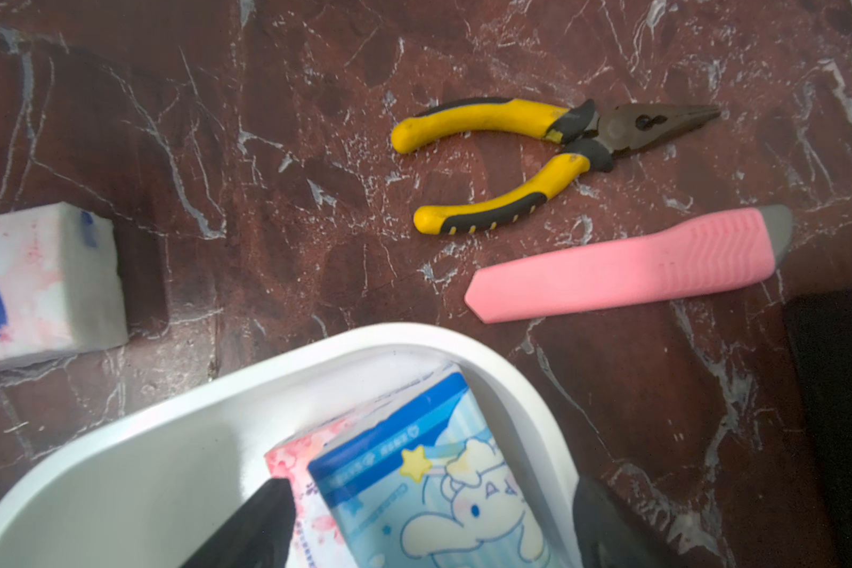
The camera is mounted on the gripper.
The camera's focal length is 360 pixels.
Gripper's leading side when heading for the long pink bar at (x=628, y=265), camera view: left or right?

right

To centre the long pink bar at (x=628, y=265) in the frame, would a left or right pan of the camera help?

right

